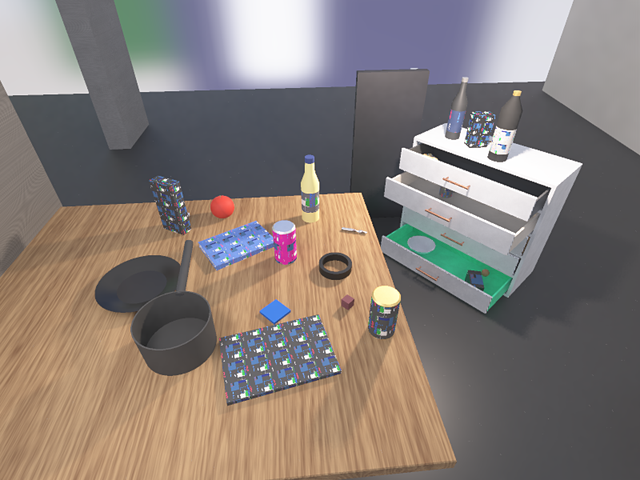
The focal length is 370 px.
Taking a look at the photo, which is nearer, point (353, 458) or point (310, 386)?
point (353, 458)

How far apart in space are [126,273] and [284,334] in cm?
52.1

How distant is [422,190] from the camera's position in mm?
2063

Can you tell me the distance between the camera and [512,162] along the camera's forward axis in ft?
5.772

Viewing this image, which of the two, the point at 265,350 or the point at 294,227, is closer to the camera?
the point at 265,350

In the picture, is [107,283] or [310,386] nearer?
[310,386]

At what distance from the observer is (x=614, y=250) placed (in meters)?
2.301

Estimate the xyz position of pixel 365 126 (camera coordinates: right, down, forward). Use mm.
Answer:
(264, -662, 2180)

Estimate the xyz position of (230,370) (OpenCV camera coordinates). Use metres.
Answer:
(-0.198, 0.287, 0.818)

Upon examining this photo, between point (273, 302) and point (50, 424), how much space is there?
0.518 meters

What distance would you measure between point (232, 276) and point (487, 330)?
134.3 centimetres

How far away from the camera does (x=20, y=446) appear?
703 millimetres

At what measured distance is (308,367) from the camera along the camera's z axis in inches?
32.44

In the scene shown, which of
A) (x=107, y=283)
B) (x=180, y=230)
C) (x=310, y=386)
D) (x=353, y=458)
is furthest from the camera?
(x=180, y=230)

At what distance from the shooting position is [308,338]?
0.886m

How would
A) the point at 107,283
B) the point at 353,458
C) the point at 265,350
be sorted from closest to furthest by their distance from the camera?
the point at 353,458
the point at 265,350
the point at 107,283

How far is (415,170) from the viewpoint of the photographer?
1.920 metres

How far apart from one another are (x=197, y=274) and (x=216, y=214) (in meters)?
0.270

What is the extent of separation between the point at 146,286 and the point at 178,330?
0.666 feet

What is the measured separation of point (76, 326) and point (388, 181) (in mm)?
1498

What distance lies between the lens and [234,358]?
2.768 ft

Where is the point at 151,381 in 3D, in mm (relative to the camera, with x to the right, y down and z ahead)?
(-366, 307, 810)

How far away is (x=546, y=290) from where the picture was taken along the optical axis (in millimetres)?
2032
